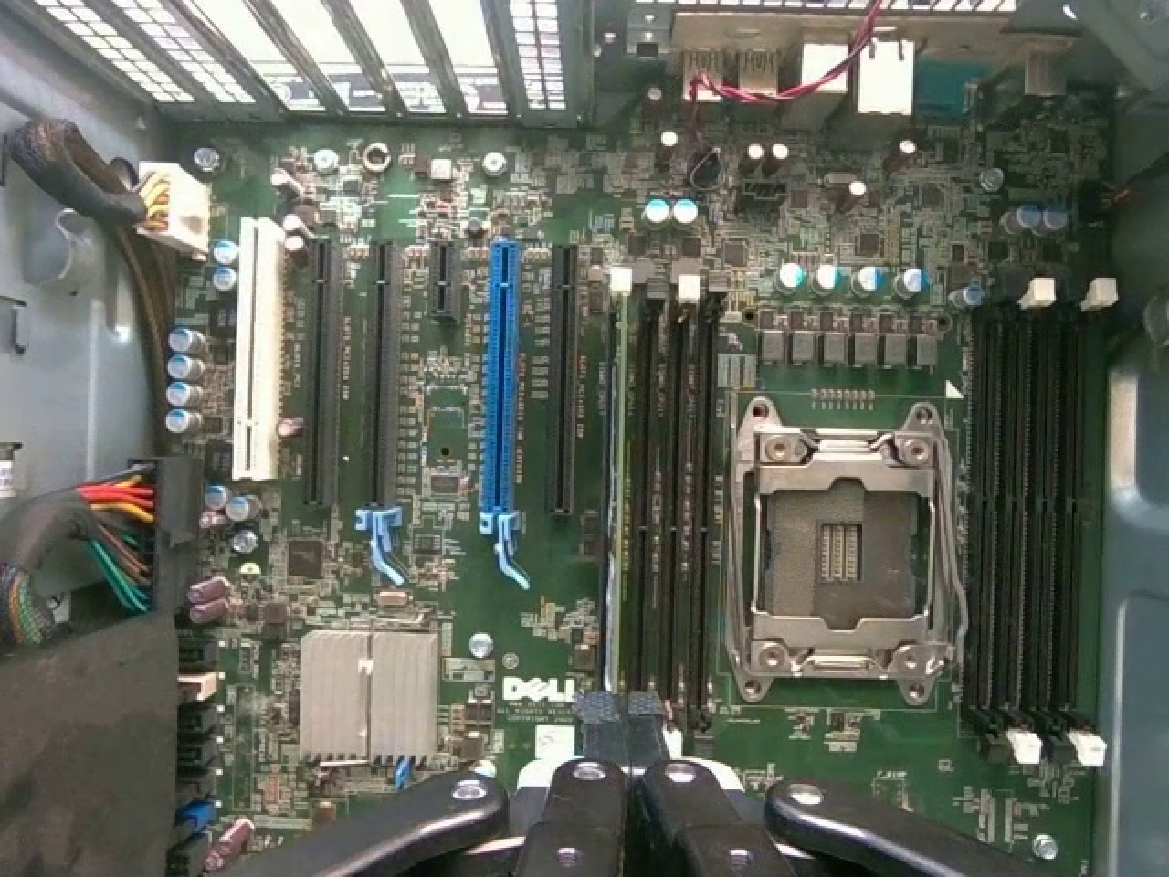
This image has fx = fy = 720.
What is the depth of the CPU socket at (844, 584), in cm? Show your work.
Actual size ≈ 8.4 cm
Endpoints: (843, 679), (848, 430)
Size in the image = sqrt((848 - 843)^2 + (679 - 430)^2) = 249 px
Distance from the camera = focal length * actual size / size in the image = 720 * 8.4 / 249 = 24.3 cm
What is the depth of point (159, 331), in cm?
24.4
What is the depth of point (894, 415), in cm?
24.7
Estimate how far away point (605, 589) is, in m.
0.246
